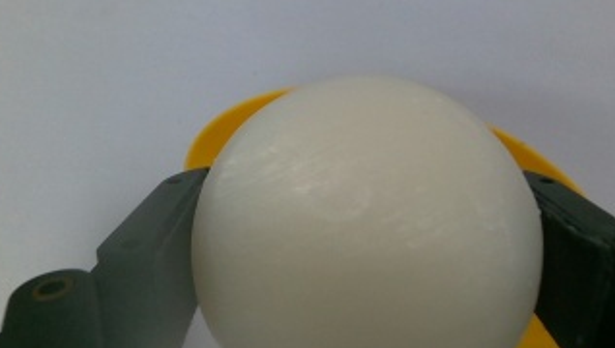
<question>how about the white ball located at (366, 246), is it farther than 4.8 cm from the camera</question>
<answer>yes</answer>
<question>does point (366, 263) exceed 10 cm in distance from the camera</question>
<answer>no</answer>
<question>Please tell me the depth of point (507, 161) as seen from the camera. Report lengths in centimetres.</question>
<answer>Somewhere near 7.8 cm.</answer>
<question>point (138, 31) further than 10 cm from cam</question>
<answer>yes</answer>
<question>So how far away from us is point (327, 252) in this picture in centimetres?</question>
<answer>About 6.8 cm from the camera.</answer>
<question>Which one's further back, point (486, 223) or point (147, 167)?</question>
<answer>Point (147, 167) is farther.</answer>
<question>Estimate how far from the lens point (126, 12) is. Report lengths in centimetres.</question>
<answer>23.5 cm.</answer>
